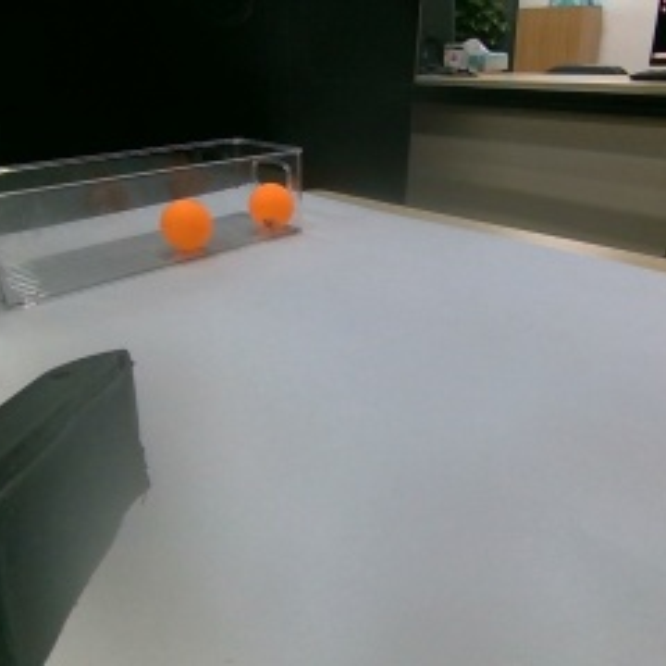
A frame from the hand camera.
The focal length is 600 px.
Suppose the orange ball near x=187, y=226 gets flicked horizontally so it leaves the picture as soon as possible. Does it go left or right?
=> left
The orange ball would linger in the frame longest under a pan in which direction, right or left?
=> left
